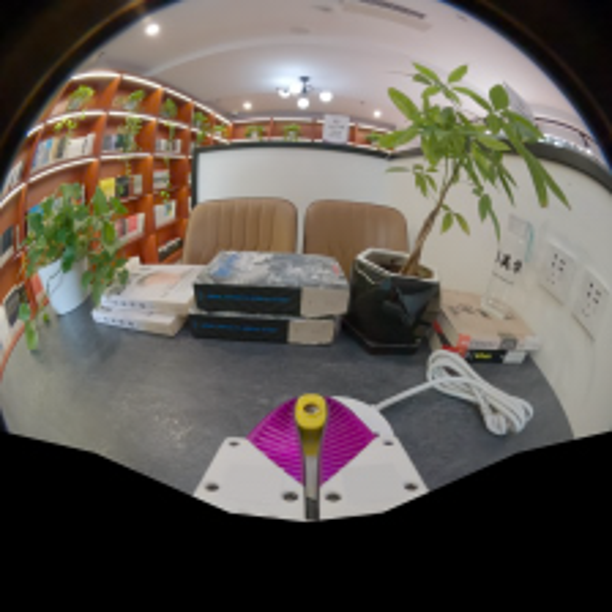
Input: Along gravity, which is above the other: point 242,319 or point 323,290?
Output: The one that's higher is point 323,290.
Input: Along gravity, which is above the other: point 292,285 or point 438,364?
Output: Of point 292,285 and point 438,364, point 292,285 is higher.
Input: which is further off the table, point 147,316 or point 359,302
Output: The one that's higher is point 359,302.
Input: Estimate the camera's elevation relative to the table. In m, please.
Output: The camera is 0.211 meters above the table.
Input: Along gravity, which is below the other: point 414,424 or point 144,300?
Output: Of point 414,424 and point 144,300, point 414,424 is lower.
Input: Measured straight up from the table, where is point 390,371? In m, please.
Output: Relative to the table, the height of point 390,371 is 0.000 meters.
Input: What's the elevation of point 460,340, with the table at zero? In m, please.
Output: Measured up from the table, point 460,340 is at 0.042 meters.
